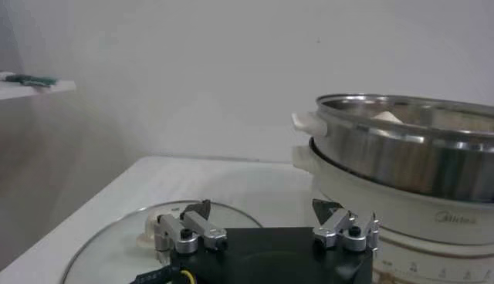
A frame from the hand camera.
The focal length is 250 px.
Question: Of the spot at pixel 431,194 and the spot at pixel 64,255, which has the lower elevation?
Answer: the spot at pixel 64,255

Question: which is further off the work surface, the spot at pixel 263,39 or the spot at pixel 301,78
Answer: the spot at pixel 263,39

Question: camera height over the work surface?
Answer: 27.9 cm

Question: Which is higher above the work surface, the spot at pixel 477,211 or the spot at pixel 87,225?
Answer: the spot at pixel 477,211

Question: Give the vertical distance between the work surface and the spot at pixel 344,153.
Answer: 16.8 cm

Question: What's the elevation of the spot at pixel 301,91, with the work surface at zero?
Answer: 19.7 cm

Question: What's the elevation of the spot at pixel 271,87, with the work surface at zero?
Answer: 20.3 cm

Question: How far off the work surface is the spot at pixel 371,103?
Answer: 20.4 cm

